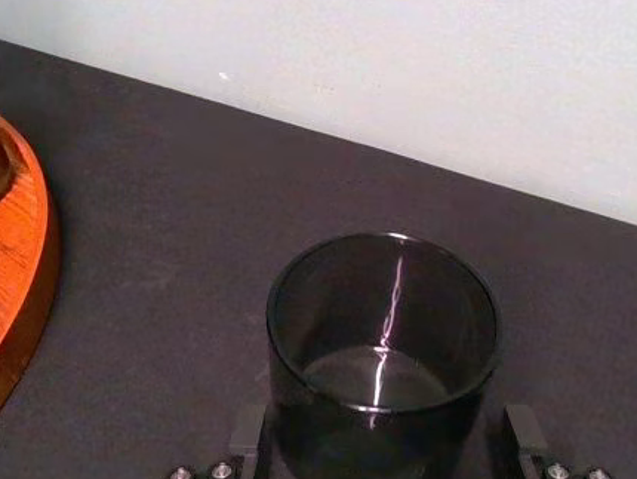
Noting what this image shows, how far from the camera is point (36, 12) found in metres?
0.40

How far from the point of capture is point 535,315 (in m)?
0.24

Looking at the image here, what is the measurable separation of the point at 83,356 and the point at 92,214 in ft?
0.28

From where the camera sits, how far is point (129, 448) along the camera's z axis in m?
0.20

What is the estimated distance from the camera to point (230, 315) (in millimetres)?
239

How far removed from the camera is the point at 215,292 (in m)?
0.25

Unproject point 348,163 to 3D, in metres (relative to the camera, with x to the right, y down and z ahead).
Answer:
(0.017, -0.042, 0.322)

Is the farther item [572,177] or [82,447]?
[572,177]

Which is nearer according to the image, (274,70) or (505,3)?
(505,3)

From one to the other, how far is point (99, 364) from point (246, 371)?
54 mm

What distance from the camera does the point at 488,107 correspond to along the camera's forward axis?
0.952 feet

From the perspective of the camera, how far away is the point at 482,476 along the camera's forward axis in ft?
0.61

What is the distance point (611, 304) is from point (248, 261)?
16.1 cm

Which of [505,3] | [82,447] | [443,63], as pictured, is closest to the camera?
[82,447]

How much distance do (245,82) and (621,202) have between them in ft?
0.72

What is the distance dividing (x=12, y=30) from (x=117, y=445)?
339mm

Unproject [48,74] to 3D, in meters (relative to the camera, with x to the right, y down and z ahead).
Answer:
(-0.175, -0.107, 0.395)

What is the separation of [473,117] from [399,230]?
7.3 centimetres

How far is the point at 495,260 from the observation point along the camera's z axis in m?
0.27

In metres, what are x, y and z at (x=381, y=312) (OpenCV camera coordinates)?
(0.023, 0.027, 0.214)

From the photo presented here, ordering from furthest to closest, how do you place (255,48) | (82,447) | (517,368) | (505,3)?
1. (255,48)
2. (505,3)
3. (517,368)
4. (82,447)

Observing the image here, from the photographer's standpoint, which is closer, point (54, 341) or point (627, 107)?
point (54, 341)

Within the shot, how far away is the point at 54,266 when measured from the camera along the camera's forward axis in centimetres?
25.0
